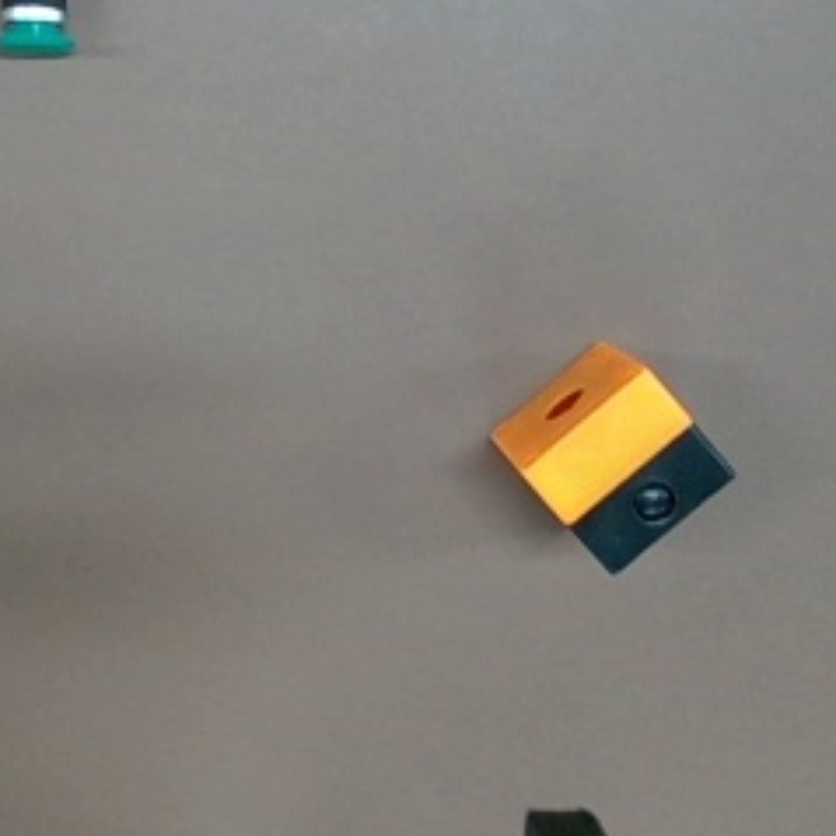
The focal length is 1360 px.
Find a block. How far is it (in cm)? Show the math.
Pixel: (617, 459)
Endpoints: (553, 382), (674, 527)
Apparent size = sqrt((674 - 553)^2 + (527 - 382)^2) = 189 px
Physical size: about 8.6 cm
Distance from the camera = focal length * physical size / apparent size = 1360 * 8.6 / 189 = 61.9 cm
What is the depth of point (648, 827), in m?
0.700
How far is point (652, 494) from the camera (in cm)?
59.4
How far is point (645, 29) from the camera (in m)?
0.633
